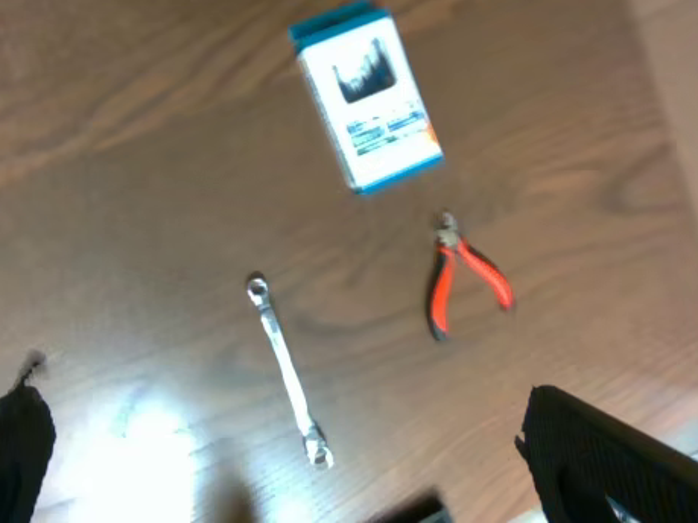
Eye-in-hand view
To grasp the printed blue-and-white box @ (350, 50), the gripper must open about 3.1 inches.
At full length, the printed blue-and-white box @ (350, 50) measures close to 5.8 inches.
